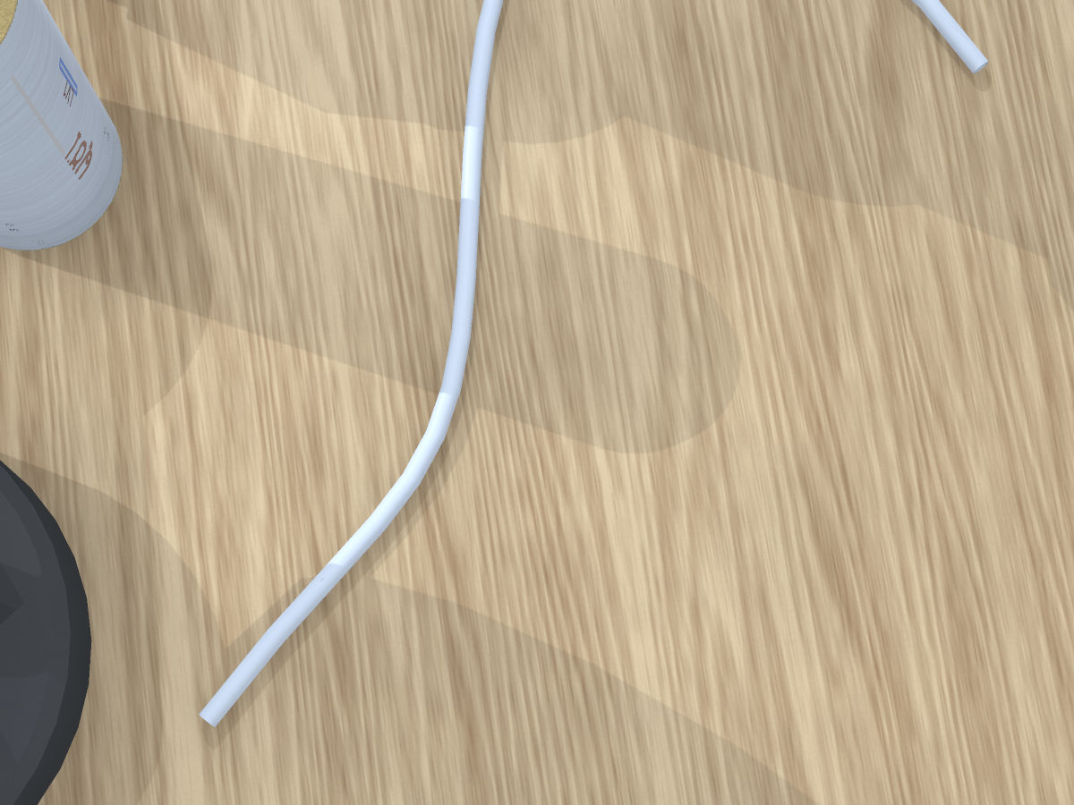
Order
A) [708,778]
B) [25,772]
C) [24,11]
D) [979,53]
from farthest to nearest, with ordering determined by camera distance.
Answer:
[979,53] → [708,778] → [25,772] → [24,11]

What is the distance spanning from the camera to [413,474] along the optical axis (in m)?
0.554

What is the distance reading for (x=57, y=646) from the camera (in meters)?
0.515

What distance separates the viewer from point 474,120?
1.890 ft

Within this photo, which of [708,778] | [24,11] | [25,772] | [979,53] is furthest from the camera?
[979,53]

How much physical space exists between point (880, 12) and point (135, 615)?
0.936 ft

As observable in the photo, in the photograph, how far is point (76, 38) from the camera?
585 mm

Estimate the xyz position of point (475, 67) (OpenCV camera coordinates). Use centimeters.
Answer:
(-1.8, -10.0, 58.0)

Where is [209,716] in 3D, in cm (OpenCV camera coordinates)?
(-9.1, 8.7, 54.0)

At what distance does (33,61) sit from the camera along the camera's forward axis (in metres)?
0.471

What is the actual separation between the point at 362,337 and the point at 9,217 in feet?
0.344

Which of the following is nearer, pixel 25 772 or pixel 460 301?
pixel 25 772

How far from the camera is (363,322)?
569 millimetres

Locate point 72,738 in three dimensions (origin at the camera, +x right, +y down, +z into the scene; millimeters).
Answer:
(-129, 93, 537)

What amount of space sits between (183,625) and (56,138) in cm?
14.1

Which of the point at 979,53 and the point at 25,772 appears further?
the point at 979,53

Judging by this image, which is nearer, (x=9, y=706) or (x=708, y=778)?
(x=9, y=706)

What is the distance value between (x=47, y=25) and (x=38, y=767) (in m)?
0.193

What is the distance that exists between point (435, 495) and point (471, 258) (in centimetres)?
7.0

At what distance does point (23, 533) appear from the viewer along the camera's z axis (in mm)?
520

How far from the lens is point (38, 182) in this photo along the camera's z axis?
519 millimetres

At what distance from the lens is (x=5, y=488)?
52.3 cm

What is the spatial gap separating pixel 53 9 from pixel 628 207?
184mm
